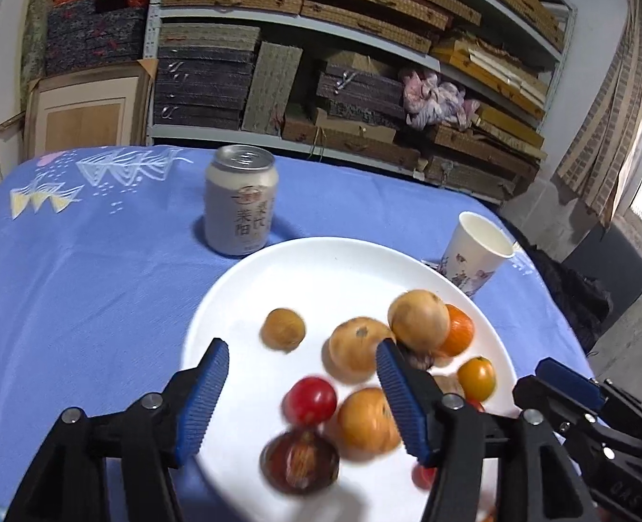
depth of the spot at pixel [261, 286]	21 centimeters
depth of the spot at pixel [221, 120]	106 centimeters
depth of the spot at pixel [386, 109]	109 centimeters
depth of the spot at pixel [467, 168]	120 centimeters
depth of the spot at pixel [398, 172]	129 centimeters
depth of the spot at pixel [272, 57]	93 centimeters
